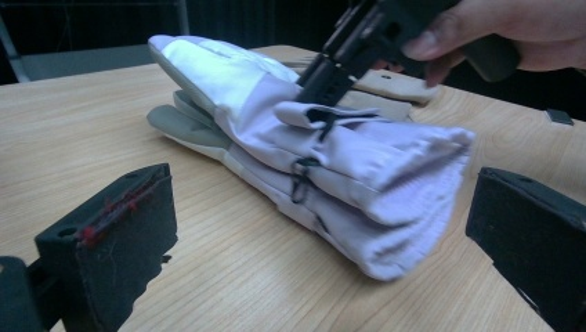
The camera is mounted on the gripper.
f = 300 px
(1) Which sits closer to the camera, the surface at (x=98, y=90) or the surface at (x=194, y=220), in this frame?
Solution: the surface at (x=194, y=220)
(2) Estimate the true distance between the surface at (x=191, y=228) and the surface at (x=429, y=256).
Solution: about 14.0 cm
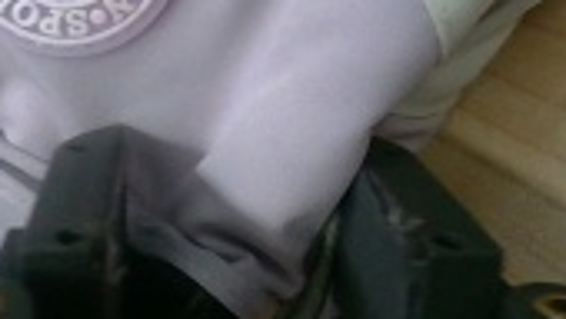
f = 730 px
(3) Which sits closer to the camera, the surface at (x=307, y=28) or the surface at (x=21, y=297), in this frame?
Solution: the surface at (x=21, y=297)
(4) Estimate the true distance between the surface at (x=61, y=1) and the surface at (x=81, y=284).
Solution: about 3.8 cm
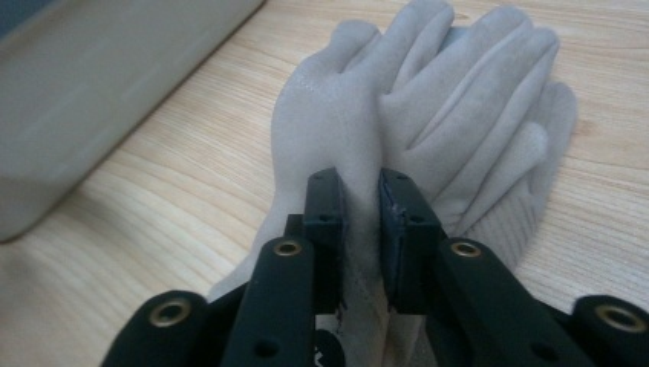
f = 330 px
(5) Which sits closer to the camera, the surface at (x=524, y=83) or the surface at (x=222, y=194), in this frame?
Solution: the surface at (x=524, y=83)
(6) Estimate the true distance between the surface at (x=337, y=320) and the surface at (x=524, y=83).
Solution: about 9.4 cm
